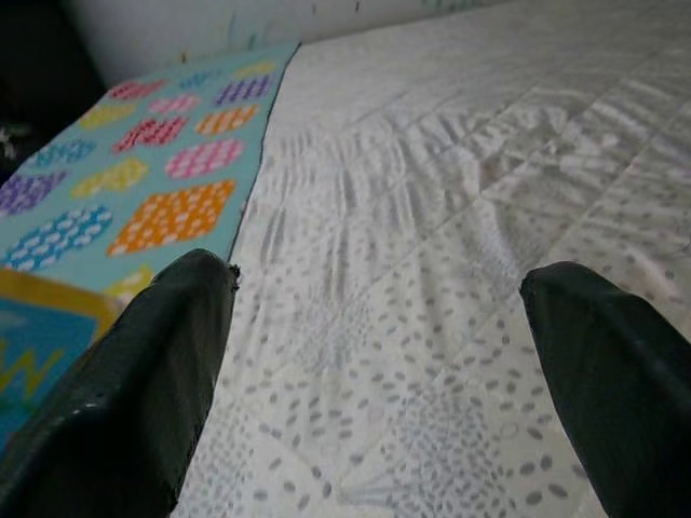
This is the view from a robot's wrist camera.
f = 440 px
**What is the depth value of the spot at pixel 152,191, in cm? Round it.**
Approximately 62 cm

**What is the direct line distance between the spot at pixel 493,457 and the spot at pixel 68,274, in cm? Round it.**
Approximately 46 cm

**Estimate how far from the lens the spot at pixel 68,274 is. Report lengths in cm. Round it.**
Approximately 48 cm

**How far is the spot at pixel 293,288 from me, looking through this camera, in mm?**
Approximately 382 mm

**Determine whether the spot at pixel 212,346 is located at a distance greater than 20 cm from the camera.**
No

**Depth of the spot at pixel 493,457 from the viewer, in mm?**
Approximately 233 mm

